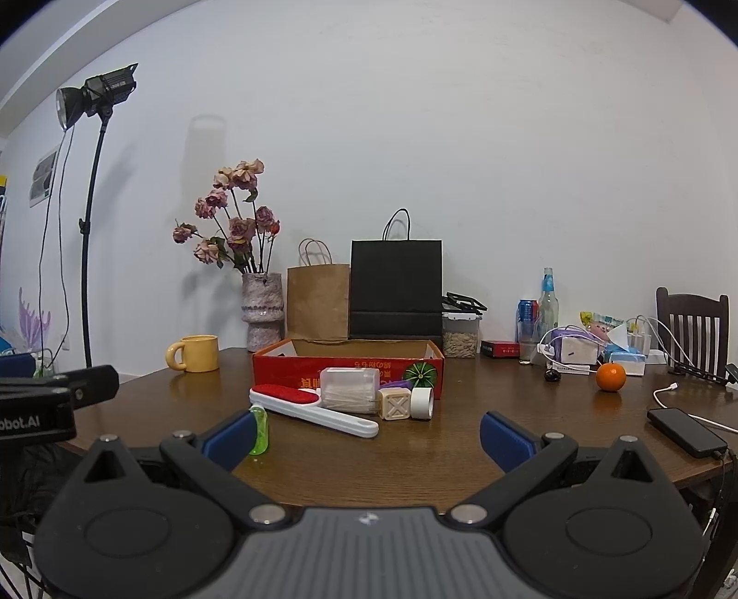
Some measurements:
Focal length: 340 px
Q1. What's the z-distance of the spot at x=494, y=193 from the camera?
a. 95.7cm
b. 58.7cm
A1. a

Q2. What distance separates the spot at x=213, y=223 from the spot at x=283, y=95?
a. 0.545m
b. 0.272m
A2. a

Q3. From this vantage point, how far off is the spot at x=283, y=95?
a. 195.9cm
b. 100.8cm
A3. b

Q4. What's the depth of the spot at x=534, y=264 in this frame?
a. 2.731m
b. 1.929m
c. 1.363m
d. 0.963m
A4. d

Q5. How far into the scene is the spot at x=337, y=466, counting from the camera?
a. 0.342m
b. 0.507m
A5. a

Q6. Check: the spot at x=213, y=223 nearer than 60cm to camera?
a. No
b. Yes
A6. a

